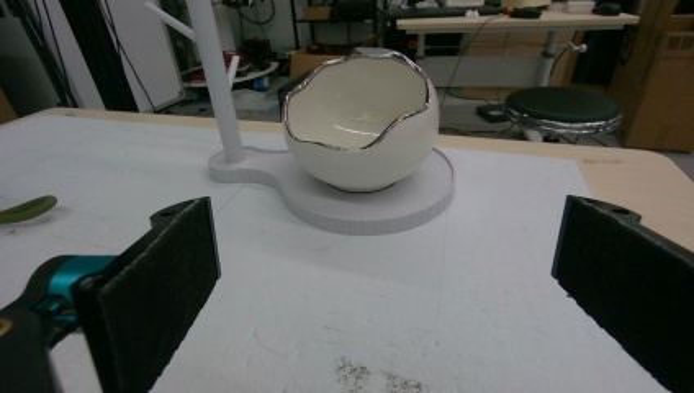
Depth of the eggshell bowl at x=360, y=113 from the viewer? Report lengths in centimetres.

33.5

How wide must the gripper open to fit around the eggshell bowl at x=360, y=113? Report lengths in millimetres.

122

